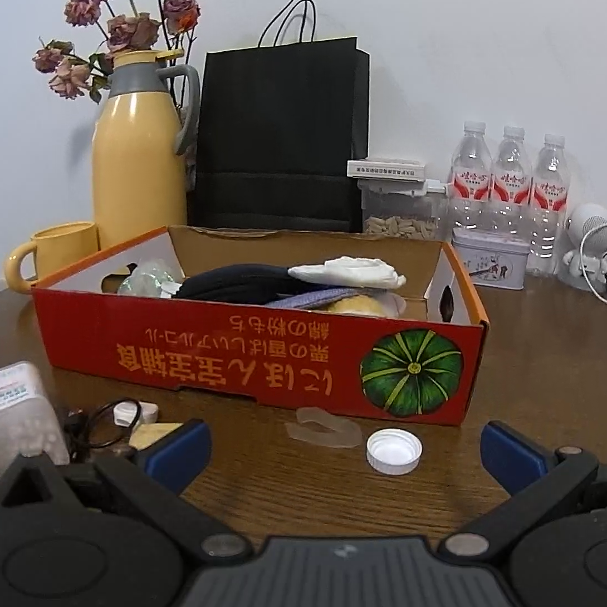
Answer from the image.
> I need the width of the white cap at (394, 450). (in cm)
Looks like 3 centimetres.
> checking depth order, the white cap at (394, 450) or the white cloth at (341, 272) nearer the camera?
The closer one is the white cap.
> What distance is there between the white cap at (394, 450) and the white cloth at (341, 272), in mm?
Straight line: 121 millimetres.
